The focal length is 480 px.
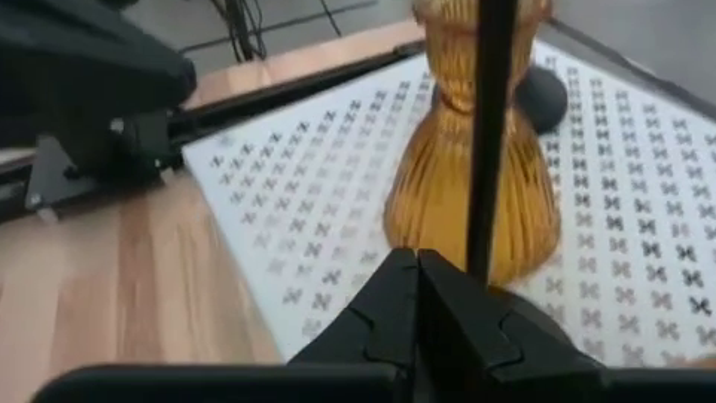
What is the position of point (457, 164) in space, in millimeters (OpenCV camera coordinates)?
(33, -12, 156)

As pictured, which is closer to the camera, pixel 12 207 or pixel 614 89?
pixel 614 89

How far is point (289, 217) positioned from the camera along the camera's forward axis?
0.677ft

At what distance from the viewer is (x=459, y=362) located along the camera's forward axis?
0.068m

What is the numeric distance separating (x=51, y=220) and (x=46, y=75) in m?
0.367

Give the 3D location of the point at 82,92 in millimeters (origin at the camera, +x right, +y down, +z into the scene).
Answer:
(-75, -30, 131)

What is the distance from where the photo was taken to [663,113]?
22.4 centimetres

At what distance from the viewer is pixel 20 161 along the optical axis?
479 millimetres

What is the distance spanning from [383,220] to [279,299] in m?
0.051

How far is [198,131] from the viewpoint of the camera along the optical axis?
0.485m

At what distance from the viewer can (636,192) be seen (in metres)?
0.193

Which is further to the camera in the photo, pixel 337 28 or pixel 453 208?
pixel 337 28

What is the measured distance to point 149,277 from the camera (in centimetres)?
37.7

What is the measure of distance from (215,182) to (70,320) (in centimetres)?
21.1

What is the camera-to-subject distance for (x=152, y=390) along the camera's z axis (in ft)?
0.112

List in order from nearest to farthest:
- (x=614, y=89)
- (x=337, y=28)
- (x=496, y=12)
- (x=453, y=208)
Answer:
(x=496, y=12) → (x=453, y=208) → (x=614, y=89) → (x=337, y=28)

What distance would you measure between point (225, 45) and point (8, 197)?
240.7 cm
